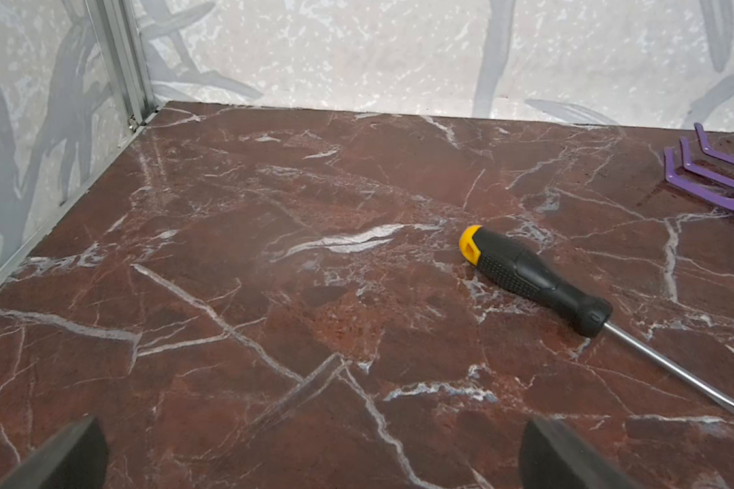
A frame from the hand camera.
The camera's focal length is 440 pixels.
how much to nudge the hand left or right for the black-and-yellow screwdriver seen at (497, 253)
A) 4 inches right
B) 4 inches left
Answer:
A) 4 inches right
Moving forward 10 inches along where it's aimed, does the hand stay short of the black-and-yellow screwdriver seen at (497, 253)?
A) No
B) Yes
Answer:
A) No
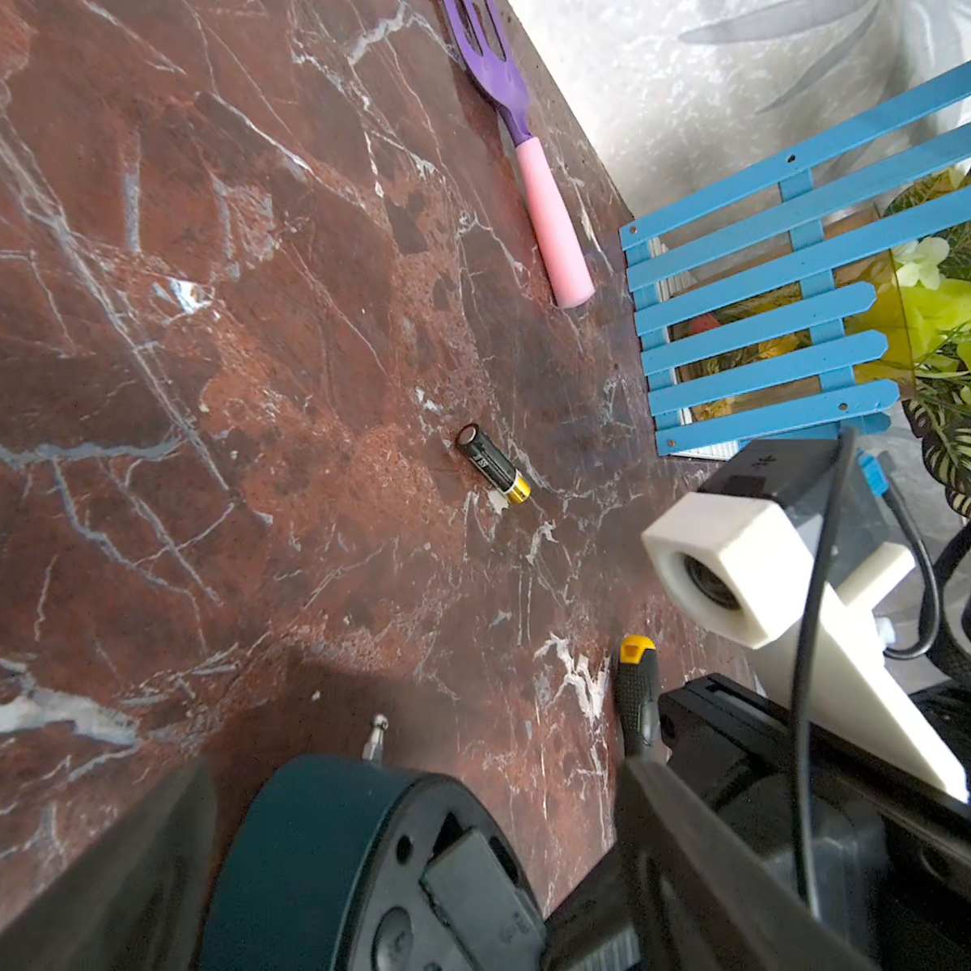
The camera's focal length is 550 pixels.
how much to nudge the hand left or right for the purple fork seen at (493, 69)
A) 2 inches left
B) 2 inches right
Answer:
B) 2 inches right
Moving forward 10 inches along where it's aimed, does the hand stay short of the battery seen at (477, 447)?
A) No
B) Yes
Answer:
A) No
